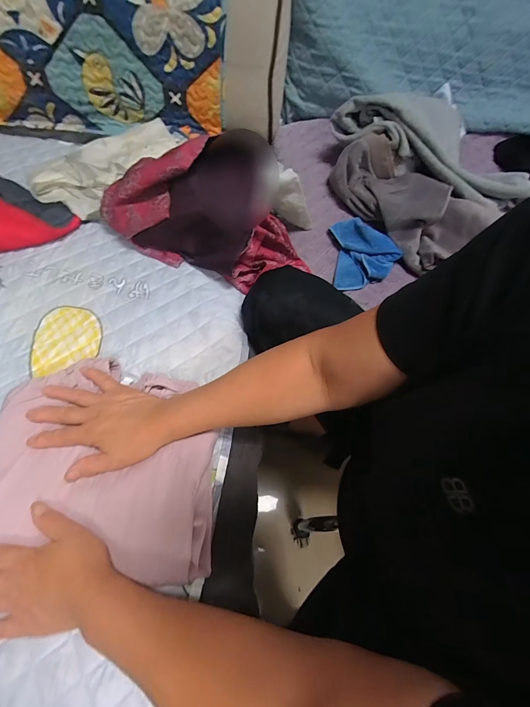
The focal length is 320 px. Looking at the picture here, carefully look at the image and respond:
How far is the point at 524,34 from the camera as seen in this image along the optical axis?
83.4 centimetres

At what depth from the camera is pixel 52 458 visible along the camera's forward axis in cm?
41.4

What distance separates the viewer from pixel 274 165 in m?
0.618

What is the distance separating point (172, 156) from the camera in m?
0.533

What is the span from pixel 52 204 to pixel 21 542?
0.583 m

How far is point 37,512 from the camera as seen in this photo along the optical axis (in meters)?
0.370

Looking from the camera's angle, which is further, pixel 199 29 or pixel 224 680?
pixel 199 29

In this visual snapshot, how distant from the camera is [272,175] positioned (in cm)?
60.8

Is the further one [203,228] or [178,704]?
[203,228]

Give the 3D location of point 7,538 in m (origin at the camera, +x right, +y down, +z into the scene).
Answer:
(-0.293, 0.211, 0.368)

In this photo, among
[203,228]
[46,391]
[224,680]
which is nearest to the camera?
[224,680]

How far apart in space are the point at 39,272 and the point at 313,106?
2.531 ft

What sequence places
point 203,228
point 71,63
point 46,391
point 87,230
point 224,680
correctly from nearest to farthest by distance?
point 224,680, point 46,391, point 203,228, point 87,230, point 71,63

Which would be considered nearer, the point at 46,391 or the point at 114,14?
the point at 46,391

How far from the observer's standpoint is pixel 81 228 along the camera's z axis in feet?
2.096

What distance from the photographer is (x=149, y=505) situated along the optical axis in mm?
368

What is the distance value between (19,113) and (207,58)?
526 mm

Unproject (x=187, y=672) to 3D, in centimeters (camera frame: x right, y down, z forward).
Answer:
(-6.1, 25.0, 25.4)

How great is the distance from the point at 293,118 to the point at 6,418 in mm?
940

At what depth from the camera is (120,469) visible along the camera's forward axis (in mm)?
394

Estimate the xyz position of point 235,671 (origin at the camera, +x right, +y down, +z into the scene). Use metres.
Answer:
(-0.022, 0.240, 0.245)

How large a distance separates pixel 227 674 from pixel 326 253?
640 mm

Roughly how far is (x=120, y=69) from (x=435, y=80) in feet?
2.589
